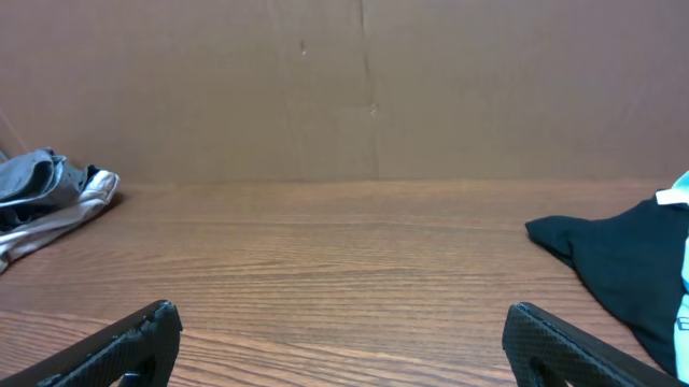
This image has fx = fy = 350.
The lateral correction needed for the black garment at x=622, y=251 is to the right.
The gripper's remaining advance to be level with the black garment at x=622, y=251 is 224 mm.
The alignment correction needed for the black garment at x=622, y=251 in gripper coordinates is 284 mm right and 129 mm down.
